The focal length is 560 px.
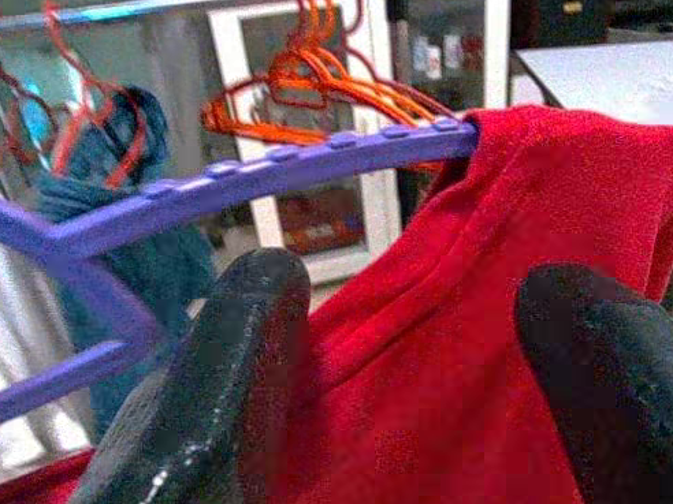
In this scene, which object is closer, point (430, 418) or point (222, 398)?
point (222, 398)

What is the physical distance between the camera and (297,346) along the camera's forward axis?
10.3cm

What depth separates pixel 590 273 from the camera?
8.9 cm

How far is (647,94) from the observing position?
76.4cm

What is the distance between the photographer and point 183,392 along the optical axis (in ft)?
0.208

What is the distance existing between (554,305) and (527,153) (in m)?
0.041

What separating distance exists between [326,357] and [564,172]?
6.4cm

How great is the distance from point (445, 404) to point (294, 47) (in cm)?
48.6

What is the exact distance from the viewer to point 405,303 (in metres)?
0.115

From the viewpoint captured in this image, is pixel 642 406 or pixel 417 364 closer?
pixel 642 406

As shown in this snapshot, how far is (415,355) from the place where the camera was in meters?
0.118

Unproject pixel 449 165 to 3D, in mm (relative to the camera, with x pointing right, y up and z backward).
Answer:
(25, 19, -120)

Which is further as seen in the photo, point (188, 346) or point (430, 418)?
point (430, 418)

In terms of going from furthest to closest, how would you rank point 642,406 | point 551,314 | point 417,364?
point 417,364, point 551,314, point 642,406

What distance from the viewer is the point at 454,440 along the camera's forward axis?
12.5cm

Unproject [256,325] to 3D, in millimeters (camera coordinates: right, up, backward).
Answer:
(-11, -10, -76)

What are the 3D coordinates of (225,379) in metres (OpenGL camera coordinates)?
(-0.013, -0.014, -0.065)

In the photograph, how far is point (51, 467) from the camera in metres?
0.130

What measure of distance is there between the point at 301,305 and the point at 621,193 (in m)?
0.075

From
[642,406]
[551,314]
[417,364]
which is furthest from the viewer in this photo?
[417,364]

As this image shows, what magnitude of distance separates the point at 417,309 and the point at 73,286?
0.067 m

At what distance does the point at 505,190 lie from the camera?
114 mm

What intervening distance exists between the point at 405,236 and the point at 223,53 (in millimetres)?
1186
